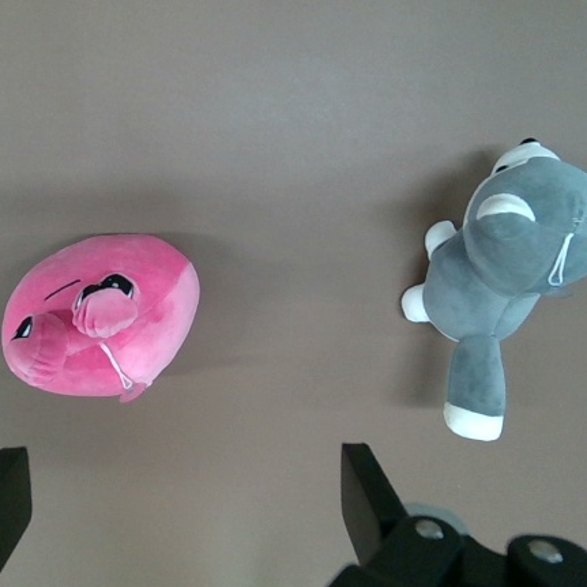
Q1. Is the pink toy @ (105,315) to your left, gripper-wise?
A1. yes

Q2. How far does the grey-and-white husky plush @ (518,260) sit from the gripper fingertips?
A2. 36.4 centimeters

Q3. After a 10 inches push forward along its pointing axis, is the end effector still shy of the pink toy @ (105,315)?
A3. no

